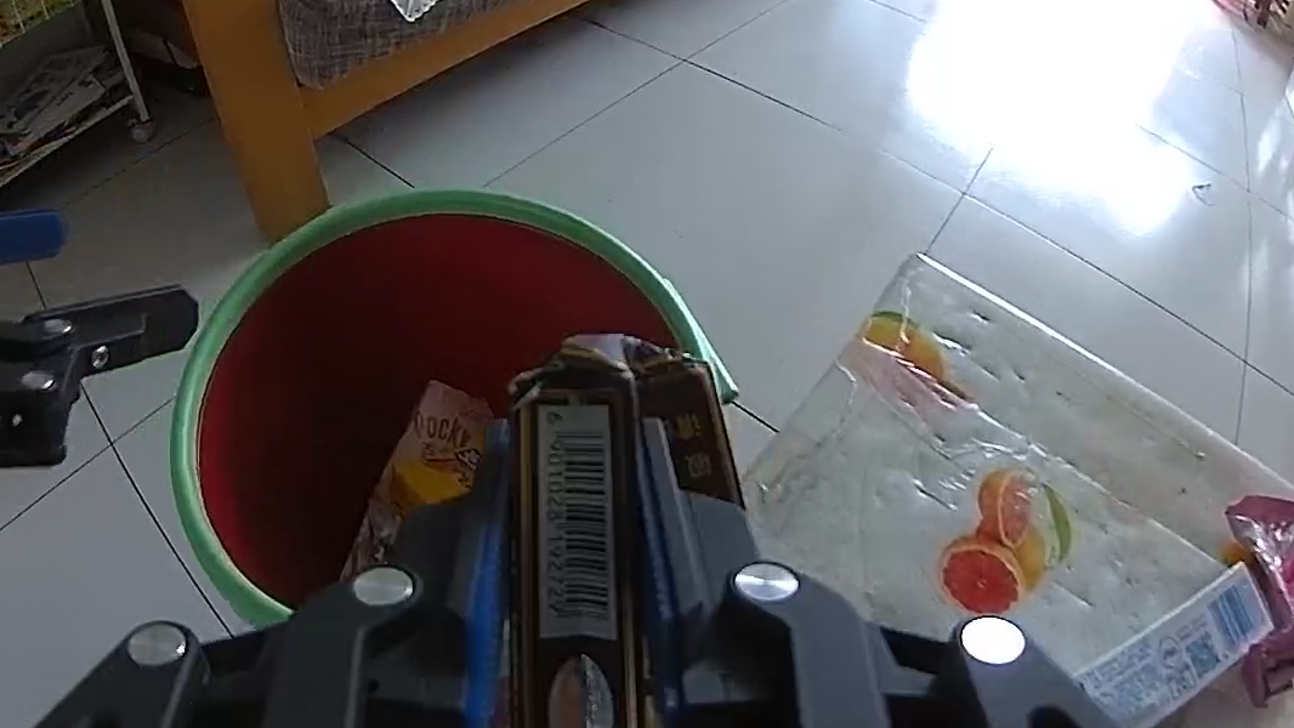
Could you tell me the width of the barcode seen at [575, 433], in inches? I'd estimate 0.4 inches.
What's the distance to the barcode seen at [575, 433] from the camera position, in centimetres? 10.9 centimetres, roughly.
